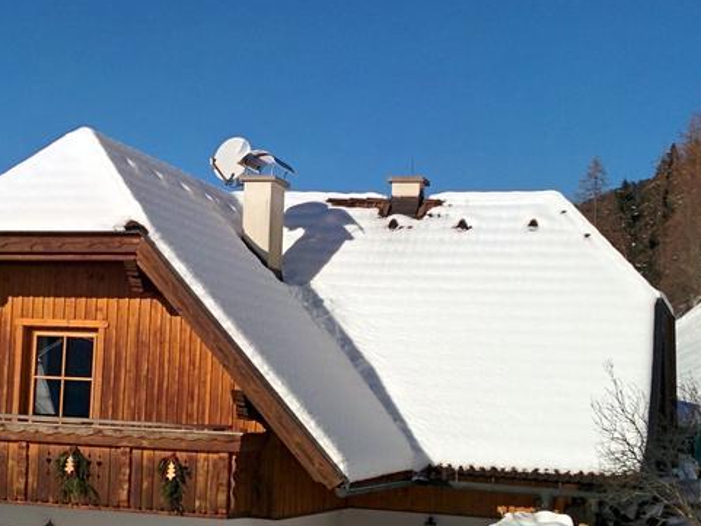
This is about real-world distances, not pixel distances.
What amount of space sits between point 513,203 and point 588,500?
270 inches

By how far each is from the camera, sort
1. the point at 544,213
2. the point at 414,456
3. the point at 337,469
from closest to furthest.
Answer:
the point at 337,469 < the point at 414,456 < the point at 544,213

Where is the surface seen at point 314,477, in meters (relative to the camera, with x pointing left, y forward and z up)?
(0.47, 16.16, -2.69)

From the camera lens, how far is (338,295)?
22598mm

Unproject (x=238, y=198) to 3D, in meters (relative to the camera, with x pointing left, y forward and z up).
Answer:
(2.19, 24.94, 1.24)

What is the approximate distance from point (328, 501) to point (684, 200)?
5815 cm

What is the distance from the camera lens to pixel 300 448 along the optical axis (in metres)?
16.2

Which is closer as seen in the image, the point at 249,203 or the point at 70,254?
the point at 70,254

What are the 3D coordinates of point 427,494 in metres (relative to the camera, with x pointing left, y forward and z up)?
(-1.15, 19.98, -3.56)

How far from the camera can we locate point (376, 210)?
993 inches

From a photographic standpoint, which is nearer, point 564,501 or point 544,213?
point 564,501

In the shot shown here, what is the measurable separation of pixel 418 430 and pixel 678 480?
13.4ft

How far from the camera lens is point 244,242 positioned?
21.9m

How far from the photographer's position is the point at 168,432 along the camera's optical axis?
16500 mm

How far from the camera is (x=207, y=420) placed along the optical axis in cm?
1730

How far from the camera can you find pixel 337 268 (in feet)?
76.4

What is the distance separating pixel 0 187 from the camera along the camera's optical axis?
60.9ft

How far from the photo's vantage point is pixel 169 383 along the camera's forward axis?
17.6 metres

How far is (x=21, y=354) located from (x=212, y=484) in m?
3.76

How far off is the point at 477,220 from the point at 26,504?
1065 centimetres

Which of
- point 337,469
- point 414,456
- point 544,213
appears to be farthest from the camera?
point 544,213

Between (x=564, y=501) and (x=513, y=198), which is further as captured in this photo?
(x=513, y=198)

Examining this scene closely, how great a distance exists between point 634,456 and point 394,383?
401cm
